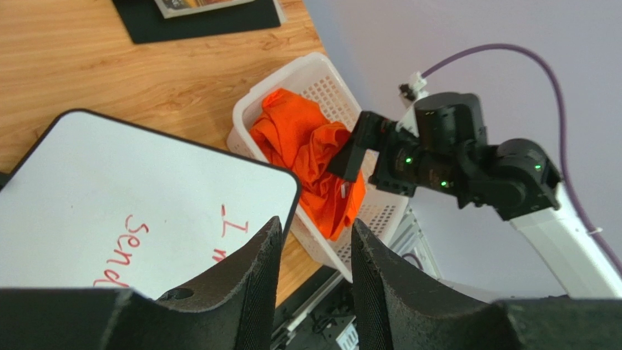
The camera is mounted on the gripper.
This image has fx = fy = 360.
| the cloth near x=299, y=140 left/right of gripper | left |
| TCP to the cloth along tool axis (inches) | 12.9 |
